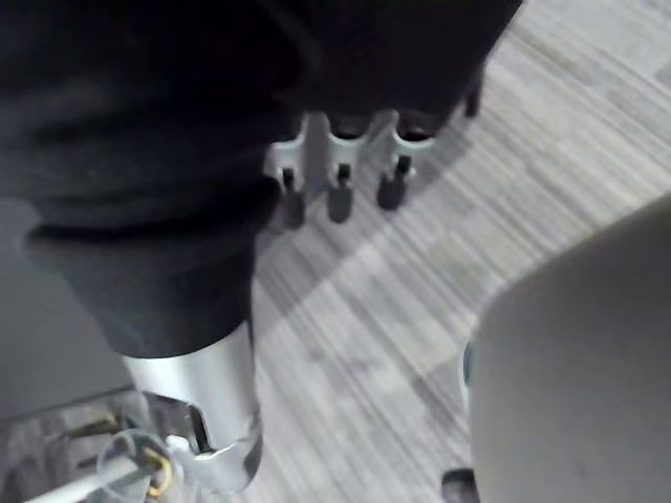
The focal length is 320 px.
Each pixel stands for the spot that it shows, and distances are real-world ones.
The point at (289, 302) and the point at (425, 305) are 29.9 cm apart.
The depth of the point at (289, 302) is 71.8 cm.
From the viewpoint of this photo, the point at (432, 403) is 56.1 cm away.
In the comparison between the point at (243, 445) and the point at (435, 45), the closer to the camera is the point at (435, 45).
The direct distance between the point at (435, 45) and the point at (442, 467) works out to 65.1 cm.
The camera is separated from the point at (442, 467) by 54.4 cm.
